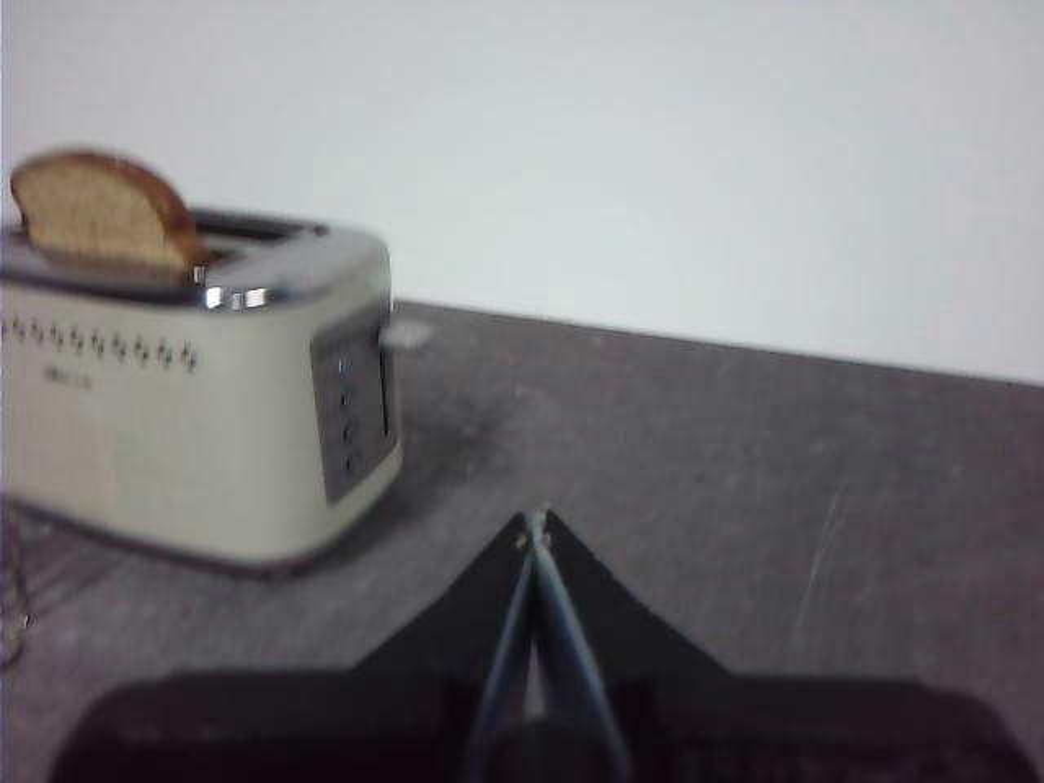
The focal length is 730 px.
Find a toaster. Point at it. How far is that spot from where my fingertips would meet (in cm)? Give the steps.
Where the fingertips would meet: pixel (540, 565), depth ≈ 12.3 cm
Toaster: pixel (204, 411), depth ≈ 37.1 cm
Ahead = object depth − fingertip depth = 37.1 − 12.3 = 24.8 cm
Right of the fingertips ≈ -16.7 cm
Down from the fingertips ≈ -1.8 cm
Total distance = √(ahead² + right² + down²) = √(24.8² + (-16.7)² + (-1.8)²) = 30.0 cm
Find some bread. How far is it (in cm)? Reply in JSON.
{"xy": [92, 204], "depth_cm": 37.4}
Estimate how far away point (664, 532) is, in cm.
48.1
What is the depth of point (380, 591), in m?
0.423
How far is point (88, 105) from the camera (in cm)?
90.9
